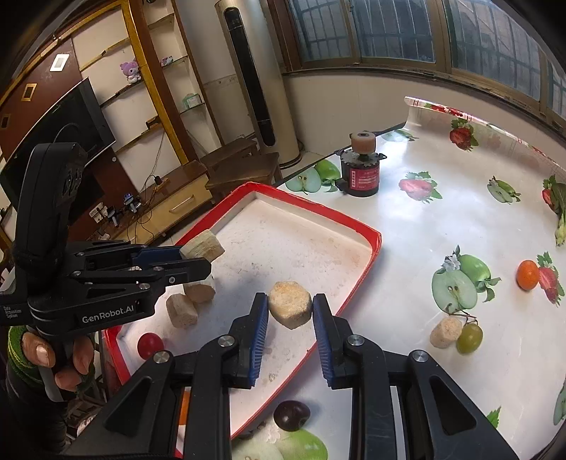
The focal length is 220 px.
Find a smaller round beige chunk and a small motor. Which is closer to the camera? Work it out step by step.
Smaller round beige chunk: pixel (289, 299), depth ≈ 11.6 cm
Small motor: pixel (360, 160), depth ≈ 27.4 cm
Comparison: 11.6 < 27.4
Closer to the camera: smaller round beige chunk
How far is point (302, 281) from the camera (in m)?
0.224
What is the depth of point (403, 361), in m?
0.069
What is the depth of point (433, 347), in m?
0.150
